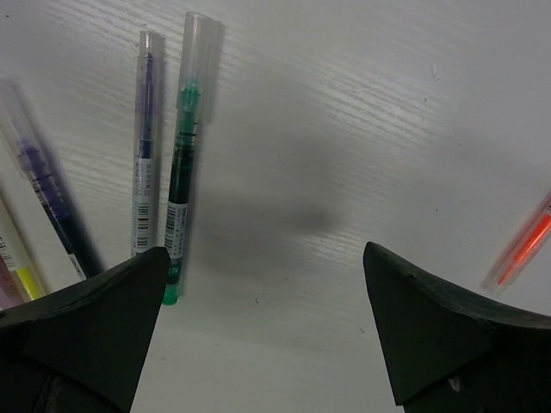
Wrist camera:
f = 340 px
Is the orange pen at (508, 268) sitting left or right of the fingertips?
right

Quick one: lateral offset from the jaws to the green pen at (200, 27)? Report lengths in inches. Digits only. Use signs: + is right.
-1.1

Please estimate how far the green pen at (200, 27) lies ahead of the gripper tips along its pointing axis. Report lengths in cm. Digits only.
7.2

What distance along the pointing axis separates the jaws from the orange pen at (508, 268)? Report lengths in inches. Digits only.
0.6

